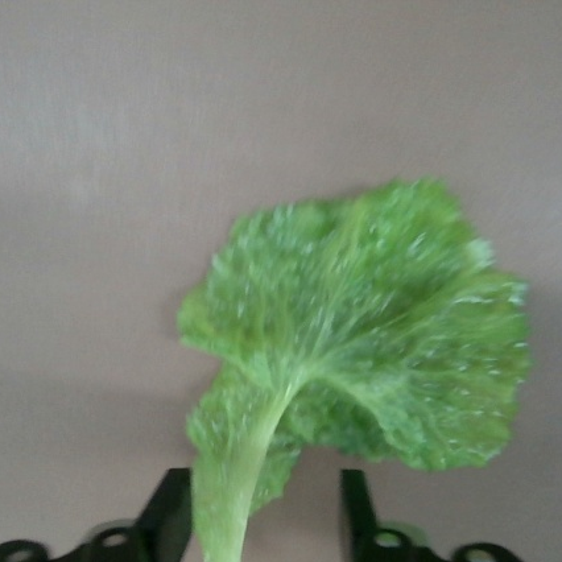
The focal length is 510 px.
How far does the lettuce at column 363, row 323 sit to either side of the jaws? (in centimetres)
right by 3 cm
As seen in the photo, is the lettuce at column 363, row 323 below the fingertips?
no
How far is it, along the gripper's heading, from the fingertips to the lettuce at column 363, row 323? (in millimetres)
about 15 mm
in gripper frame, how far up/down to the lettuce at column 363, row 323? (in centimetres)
up by 6 cm
